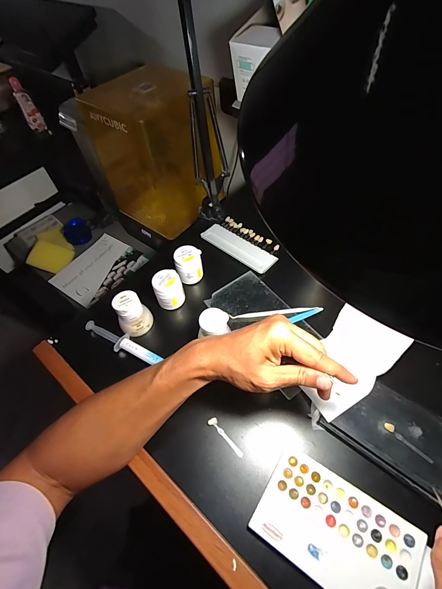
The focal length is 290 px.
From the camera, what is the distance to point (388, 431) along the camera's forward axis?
33.5 cm

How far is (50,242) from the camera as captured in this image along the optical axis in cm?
79.1

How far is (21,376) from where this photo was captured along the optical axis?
1514mm

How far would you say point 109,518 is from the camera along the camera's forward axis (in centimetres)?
54.8

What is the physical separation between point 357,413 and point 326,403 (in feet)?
0.122

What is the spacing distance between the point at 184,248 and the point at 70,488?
345 millimetres

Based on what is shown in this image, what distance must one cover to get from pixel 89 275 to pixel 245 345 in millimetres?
621

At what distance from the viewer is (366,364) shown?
37.5 cm

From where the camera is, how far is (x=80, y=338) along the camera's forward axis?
0.792m

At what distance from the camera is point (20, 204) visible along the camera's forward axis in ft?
2.921

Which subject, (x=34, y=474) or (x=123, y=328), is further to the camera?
(x=123, y=328)

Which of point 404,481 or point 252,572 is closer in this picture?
point 252,572

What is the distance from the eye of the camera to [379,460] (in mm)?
326

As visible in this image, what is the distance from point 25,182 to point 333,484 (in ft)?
3.477

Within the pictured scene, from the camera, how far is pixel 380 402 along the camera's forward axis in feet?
1.164

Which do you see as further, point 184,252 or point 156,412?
point 184,252

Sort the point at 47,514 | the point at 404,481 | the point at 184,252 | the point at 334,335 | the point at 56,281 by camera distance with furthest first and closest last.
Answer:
the point at 56,281 → the point at 184,252 → the point at 334,335 → the point at 404,481 → the point at 47,514

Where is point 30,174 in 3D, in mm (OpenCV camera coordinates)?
(-577, -363, 866)

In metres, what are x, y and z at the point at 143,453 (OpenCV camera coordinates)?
(-0.093, 0.191, 0.344)

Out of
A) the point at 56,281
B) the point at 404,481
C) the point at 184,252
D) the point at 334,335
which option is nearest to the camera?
the point at 404,481

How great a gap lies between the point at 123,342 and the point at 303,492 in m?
0.293

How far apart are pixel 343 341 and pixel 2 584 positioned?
0.419m

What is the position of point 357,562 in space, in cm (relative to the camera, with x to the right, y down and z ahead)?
(13.1, 25.8, 27.5)
